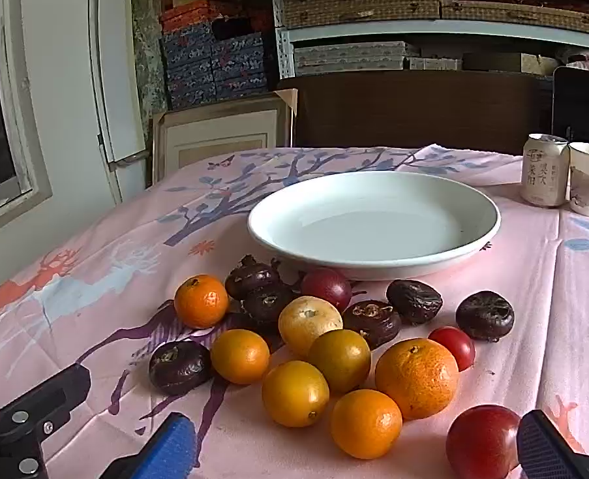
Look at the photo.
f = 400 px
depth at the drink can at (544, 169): 427 mm
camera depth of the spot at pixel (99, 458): 199 mm
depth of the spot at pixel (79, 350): 310 mm
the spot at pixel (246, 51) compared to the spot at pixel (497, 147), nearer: the spot at pixel (497, 147)
